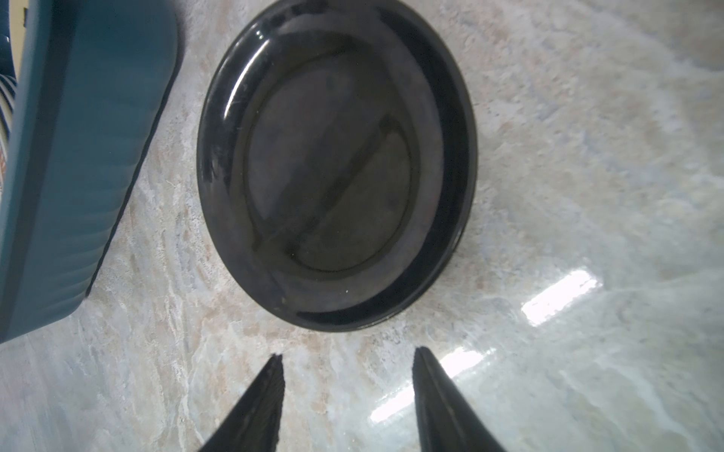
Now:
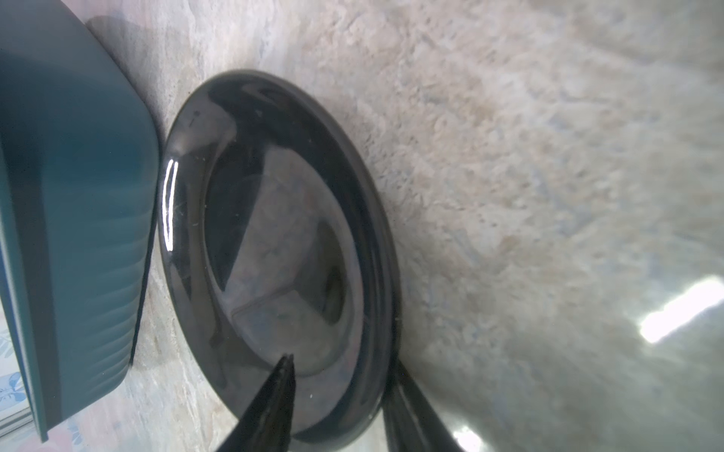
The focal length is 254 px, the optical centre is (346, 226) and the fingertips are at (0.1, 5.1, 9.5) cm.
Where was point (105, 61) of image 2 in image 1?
out of view
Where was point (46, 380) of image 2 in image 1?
[13, 265]
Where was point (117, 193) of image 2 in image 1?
[137, 78]
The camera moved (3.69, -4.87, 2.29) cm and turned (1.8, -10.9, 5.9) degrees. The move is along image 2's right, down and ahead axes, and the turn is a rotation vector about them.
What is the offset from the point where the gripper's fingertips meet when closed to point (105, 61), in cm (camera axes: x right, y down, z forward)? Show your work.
In image 1: out of view, so can't triangulate
Depth ≈ 16.6 cm
Right of the camera ≈ -15.8 cm
Down from the camera ≈ -10.1 cm
From the fingertips = (right, down, depth) - fingertips = (-15.8, -10.1, 16.6) - (0.1, 5.1, 9.5) = (-15.9, -15.2, 7.1) cm
If I closed now, would that point be between the fingertips? no
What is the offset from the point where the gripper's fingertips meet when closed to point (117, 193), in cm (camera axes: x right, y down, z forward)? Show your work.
In image 1: (137, 78)
Lens distortion: small
Without the rotation = (137, 78) rotated by (-1.8, 10.9, -5.9) degrees = (199, 123)
Shift in x = 199 - 117 = 82 px
Pixels from centre = 199 - 346 = -147 px
Depth = (focal length * move right - pixels from centre * move ahead) / shift = (254 * 3.69 - (-147) * 2.29) / 82 = (937.26 - (-336.63)) / 82 = 1273.89 / 82 = 15.5 cm
Right of the camera = (x - centre x) * depth / focal length = (117 - 346) * 15.5 / 254 = -14.0 cm
Down from the camera = (y - centre y) * depth / focal length = (193 - 226) * 15.5 / 254 = -2.0 cm
From the fingertips = (right, down, depth) - fingertips = (-14.0, -2.0, 15.5) - (0.1, 5.1, 9.5) = (-14.1, -7.1, 6.0) cm
If I closed now, would that point be between the fingertips? no
